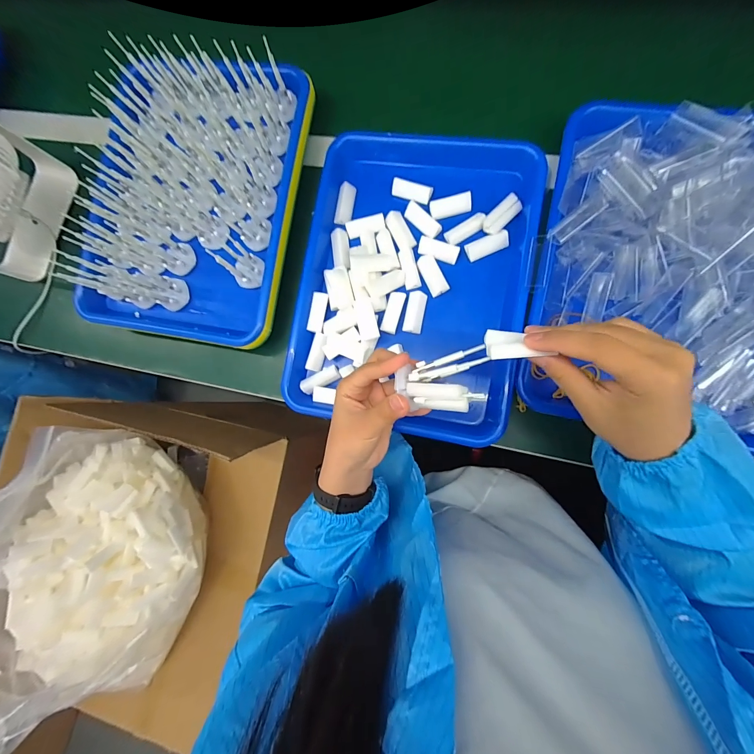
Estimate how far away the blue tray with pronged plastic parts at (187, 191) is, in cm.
38.1
